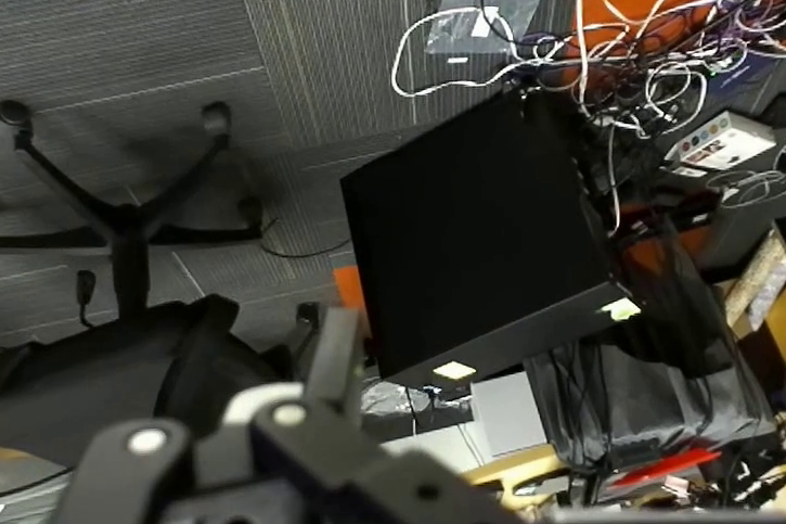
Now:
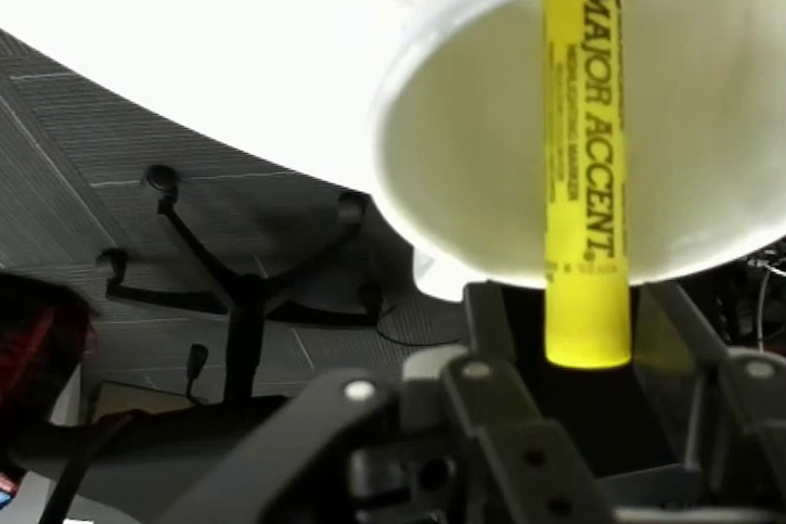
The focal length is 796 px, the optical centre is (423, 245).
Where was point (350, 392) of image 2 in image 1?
on the gripper
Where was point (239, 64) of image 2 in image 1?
out of view
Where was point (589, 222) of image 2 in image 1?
out of view
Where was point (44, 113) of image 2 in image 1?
out of view
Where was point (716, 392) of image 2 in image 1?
on the gripper
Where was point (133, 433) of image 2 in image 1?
[34, 364]
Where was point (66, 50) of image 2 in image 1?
out of view
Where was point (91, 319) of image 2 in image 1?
out of view
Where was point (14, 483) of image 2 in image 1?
out of view
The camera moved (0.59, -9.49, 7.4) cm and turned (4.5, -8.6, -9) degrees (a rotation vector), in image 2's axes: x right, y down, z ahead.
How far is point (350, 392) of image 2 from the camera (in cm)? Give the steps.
Match in image 1: it moves with the camera, so can't triangulate
Depth ≈ 11.7 cm
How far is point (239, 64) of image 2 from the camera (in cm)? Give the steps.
Match in image 1: out of view, so can't triangulate
Depth ≈ 24.2 cm
